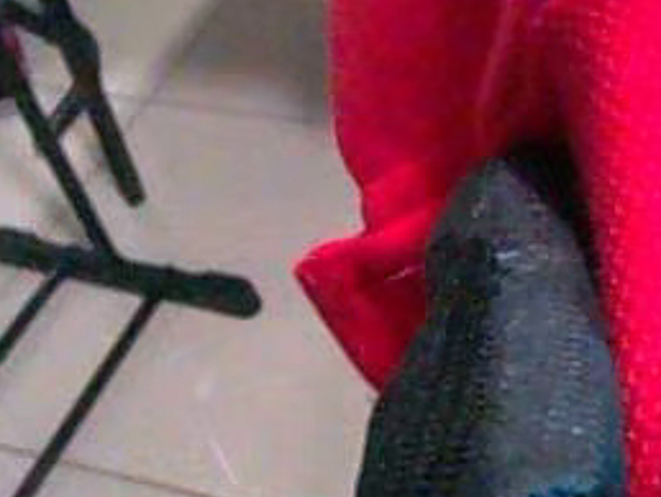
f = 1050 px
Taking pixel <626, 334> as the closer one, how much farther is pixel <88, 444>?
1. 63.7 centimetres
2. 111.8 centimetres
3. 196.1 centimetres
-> 2
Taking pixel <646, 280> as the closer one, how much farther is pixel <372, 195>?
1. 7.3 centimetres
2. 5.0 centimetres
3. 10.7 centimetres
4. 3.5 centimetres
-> 1
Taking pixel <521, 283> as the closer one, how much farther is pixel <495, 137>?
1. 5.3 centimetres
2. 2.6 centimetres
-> 2
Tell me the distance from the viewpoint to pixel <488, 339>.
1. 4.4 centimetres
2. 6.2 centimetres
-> 2
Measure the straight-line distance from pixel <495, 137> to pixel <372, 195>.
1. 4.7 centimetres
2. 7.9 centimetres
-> 1
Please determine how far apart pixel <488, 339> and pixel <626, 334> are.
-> 0.9 centimetres
